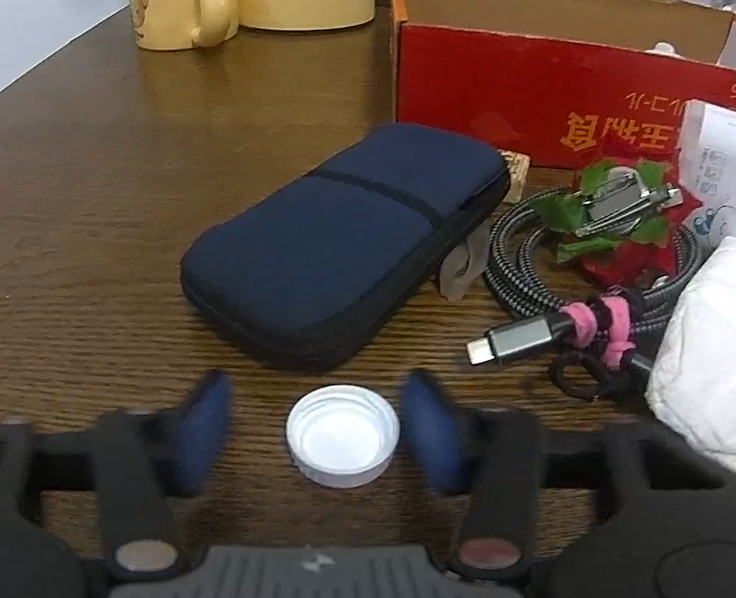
What's the extra depth of the point at (72, 25) beyond the point at (732, 508)? Use millimeters. Just the number.
Answer: 636
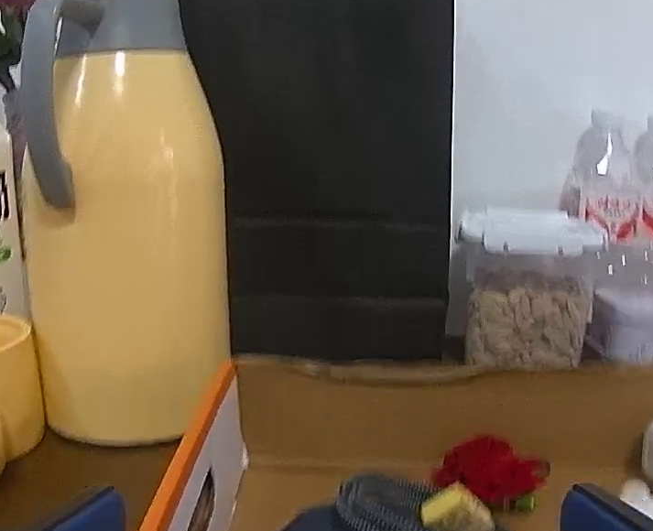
What's the extra depth of the point at (333, 153) beyond the point at (624, 419)? Use millimeters. Just the number.
Answer: 149
